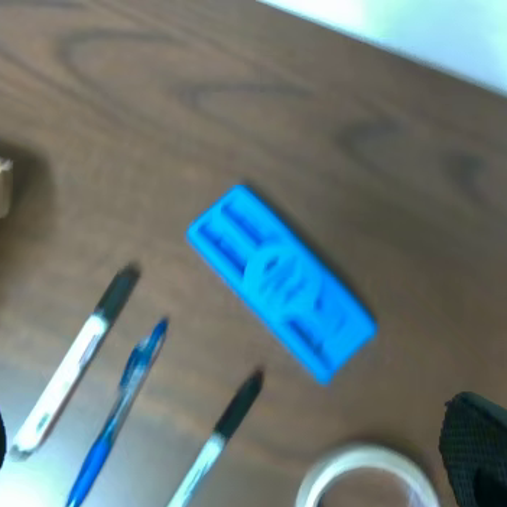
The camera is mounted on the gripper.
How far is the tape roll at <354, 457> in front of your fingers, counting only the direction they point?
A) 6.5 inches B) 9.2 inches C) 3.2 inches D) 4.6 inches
A) 6.5 inches

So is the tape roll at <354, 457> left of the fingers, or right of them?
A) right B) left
A) right

